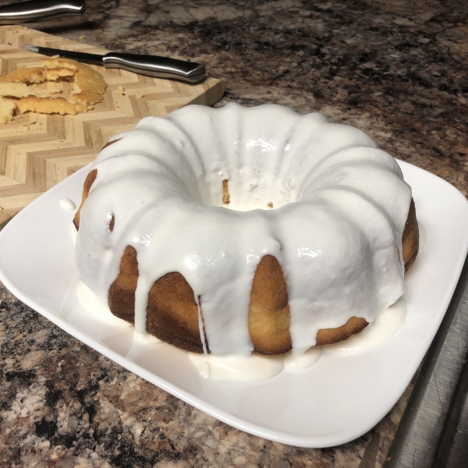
At full length, the knife at x=133, y=62 measures close to 202 millimetres.
Side to side, the width of the bundt cake at x=245, y=230 is about 230 millimetres.
The span of the knife at x=133, y=62 from edge to edge is 18 millimetres.
From the camera's viewpoint, the farther of the knife at x=133, y=62 and the bundt cake at x=245, y=230 is the knife.
